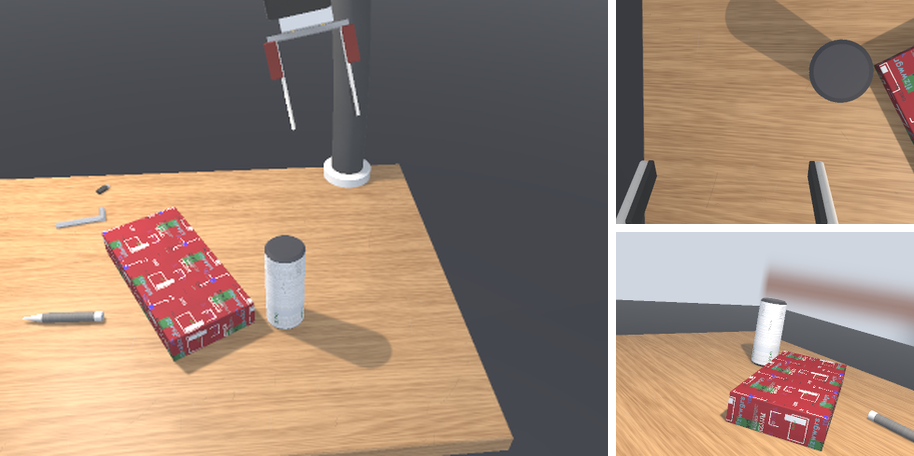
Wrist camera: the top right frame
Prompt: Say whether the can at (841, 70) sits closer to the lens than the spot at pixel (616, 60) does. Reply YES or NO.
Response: YES.

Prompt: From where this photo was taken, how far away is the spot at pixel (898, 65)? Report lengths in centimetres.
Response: 36.7 centimetres.

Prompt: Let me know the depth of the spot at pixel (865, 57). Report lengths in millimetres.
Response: 283 millimetres.

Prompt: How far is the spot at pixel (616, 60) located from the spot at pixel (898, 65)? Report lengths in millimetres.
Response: 1001 millimetres.

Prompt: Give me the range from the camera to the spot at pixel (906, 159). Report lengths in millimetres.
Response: 418 millimetres.

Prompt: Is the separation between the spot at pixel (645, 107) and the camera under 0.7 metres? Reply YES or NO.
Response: YES.

